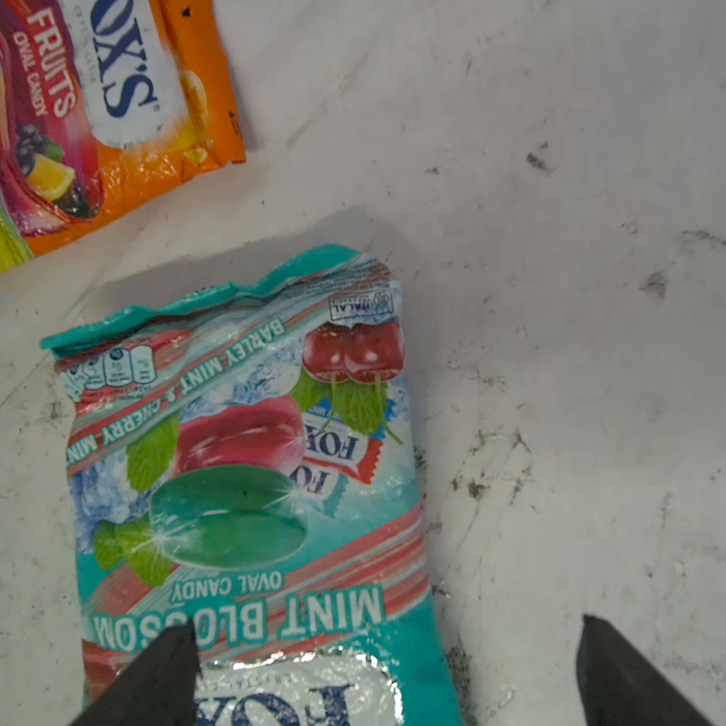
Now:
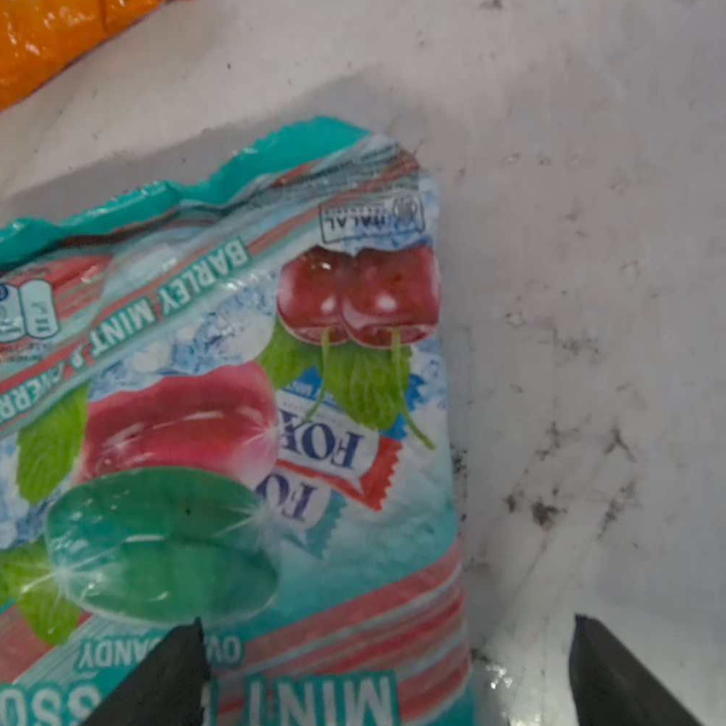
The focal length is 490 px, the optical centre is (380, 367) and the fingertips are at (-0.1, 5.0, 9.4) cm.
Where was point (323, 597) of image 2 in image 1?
[335, 541]
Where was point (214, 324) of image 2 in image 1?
[261, 372]
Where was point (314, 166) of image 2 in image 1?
[324, 272]
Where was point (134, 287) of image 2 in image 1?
[209, 349]
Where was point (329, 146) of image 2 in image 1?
[333, 261]
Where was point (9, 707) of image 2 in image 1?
[123, 630]
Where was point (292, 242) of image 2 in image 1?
[312, 320]
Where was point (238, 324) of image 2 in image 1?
[277, 371]
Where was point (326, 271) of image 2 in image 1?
[333, 337]
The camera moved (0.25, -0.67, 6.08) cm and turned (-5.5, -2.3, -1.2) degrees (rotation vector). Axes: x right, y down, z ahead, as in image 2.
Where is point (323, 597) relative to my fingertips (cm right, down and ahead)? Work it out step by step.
Match in image 1: (335, 541)
Lens distortion: small
With the camera's turn undone = (335, 541) rotated by (5.5, 2.3, 1.2) degrees = (353, 488)
Disparity in y = 488 − 597 = -109 px
Pixels from centre = 488 − 367 = 121 px
Depth = (focal length × move down − pixels from centre × move ahead) ÷ disparity = (490 × (-0.67) − 121 × 6.08) ÷ (-109) = (-328.3 − 735.68) ÷ (-109) = -1063.98 ÷ (-109) = 9.8 cm
Right of the camera ≈ -1.1 cm
Down from the camera ≈ 4.3 cm
Offset = (right, down, depth) − fingertips = (-1.1, 4.3, 9.8) − (-0.1, 5.0, 9.4) = (-1.0, -0.7, 0.4) cm
Between the fingers? maybe
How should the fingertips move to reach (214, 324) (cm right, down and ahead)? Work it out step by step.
Match in image 1: (261, 372)
Lens distortion: small
With the camera's turn undone = (261, 372) rotated by (5.5, 2.3, 1.2) degrees = (282, 323)
Disparity in x = 282 − 214 = 68 px
Pixels from centre = 282 − 380 = -98 px
Depth = (focal length × move right − pixels from centre × move ahead) ÷ disparity = (490 × 0.25 − (-98) × 6.08) ÷ 68 = (122.5 − (-595.84)) ÷ 68 = 718.34 ÷ 68 = 10.6 cm
Right of the camera = (x − centre x) × depth ÷ focal length = (214 − 380) × 10.6 ÷ 490 = -3.6 cm
Down from the camera = (y − centre y) × depth ÷ focal length = (324 − 367) × 10.6 ÷ 490 = -0.9 cm
Offset = (right, down, depth) − fingertips = (-3.6, -0.9, 10.6) − (-0.1, 5.0, 9.4) = (-3.5, -5.9, 1.2) cm
Between the fingers? no
